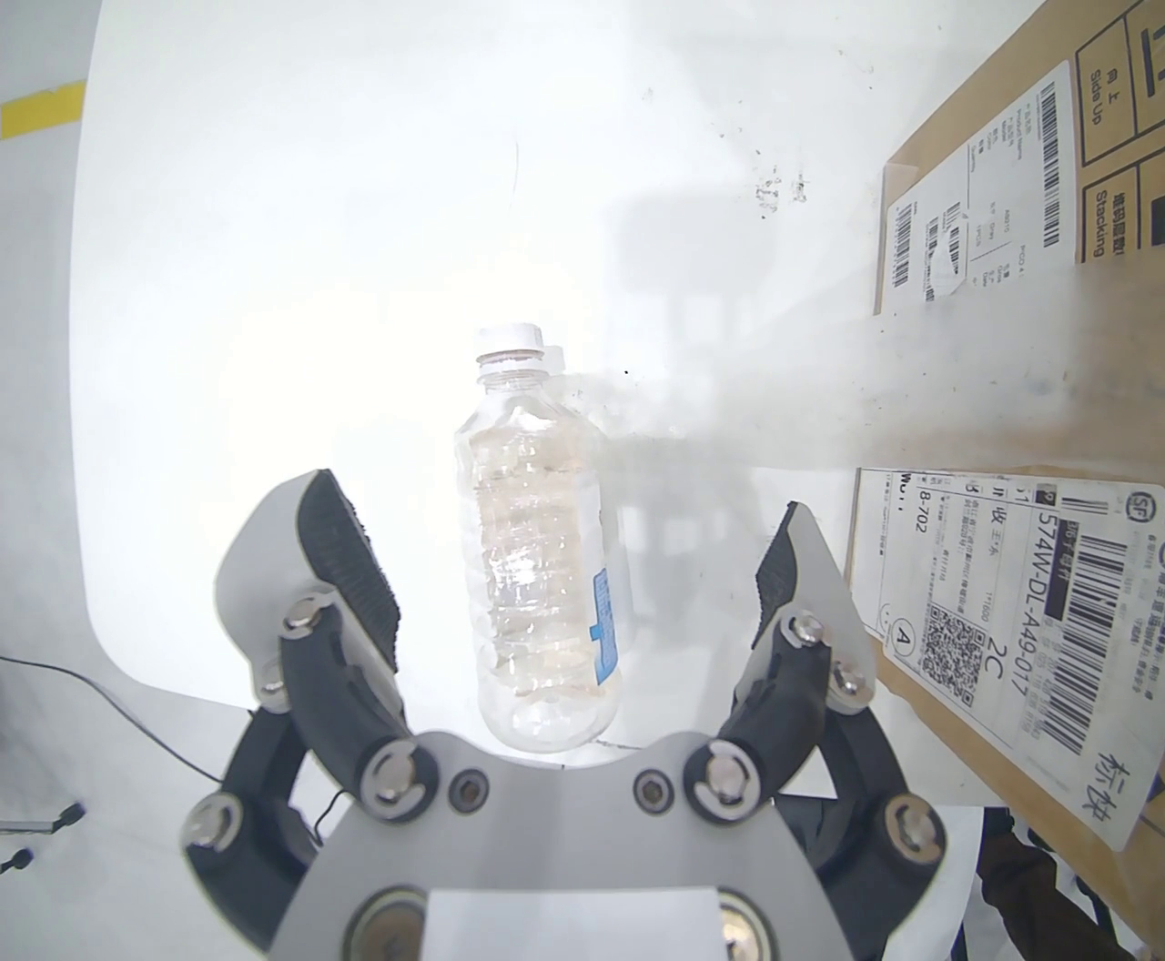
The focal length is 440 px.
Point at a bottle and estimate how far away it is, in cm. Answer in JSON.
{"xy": [528, 481], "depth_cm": 17.2}
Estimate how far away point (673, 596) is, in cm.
23.1
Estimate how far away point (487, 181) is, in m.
0.21
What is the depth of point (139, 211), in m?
0.23
